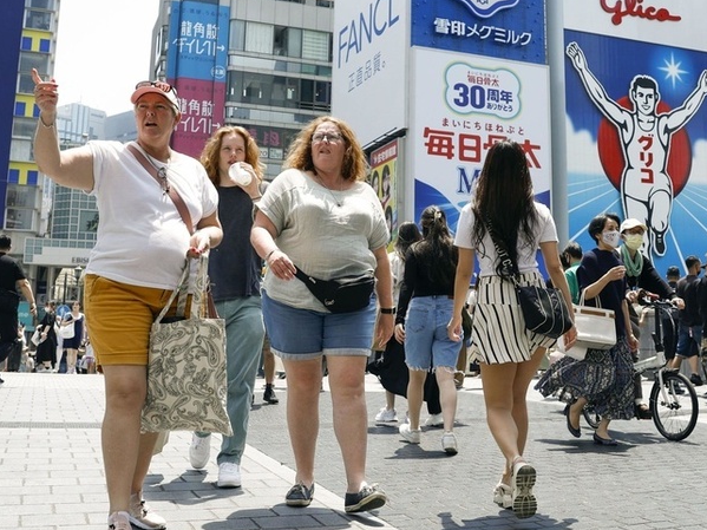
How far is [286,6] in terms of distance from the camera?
6119cm

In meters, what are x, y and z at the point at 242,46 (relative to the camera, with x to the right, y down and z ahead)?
(-7.84, -15.50, 60.28)

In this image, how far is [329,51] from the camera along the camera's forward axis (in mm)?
63054

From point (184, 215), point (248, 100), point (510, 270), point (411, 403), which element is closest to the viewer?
point (184, 215)

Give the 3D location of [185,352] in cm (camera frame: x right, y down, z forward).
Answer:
(-64, 33, 334)

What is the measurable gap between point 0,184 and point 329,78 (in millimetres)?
25653

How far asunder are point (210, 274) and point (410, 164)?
24.9 m

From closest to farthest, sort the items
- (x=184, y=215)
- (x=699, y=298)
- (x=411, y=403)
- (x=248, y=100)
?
(x=184, y=215) < (x=411, y=403) < (x=699, y=298) < (x=248, y=100)

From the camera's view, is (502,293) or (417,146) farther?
(417,146)

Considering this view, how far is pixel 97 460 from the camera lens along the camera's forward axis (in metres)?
5.28

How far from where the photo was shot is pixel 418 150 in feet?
97.1

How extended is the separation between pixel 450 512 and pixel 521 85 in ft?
95.1

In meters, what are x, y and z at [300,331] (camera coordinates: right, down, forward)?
(-0.24, 0.30, 3.93)

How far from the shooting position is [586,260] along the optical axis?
6.54 m

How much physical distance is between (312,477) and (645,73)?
3403cm

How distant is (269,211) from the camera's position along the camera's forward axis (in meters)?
3.94

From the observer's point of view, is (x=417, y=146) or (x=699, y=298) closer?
(x=699, y=298)

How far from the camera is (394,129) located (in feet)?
100

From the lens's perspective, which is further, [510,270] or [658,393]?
[658,393]

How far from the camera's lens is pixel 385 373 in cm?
766

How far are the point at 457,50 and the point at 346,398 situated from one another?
28400mm

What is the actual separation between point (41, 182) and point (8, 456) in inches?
2281

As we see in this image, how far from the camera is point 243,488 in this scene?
4500 mm
